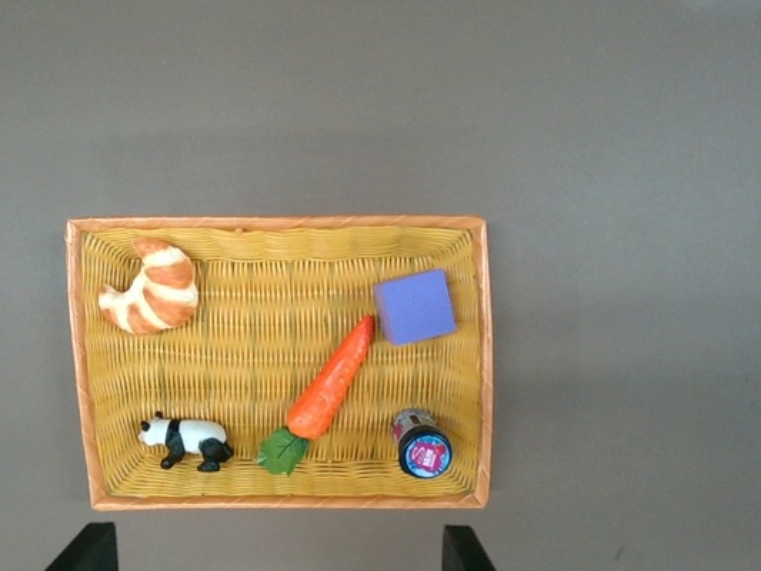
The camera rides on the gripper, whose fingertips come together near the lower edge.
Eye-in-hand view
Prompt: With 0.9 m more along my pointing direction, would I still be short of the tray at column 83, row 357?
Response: no

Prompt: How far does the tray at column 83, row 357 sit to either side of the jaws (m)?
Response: The lateral shift required before the jaws line up with the tray at column 83, row 357 is 0.215 m left.

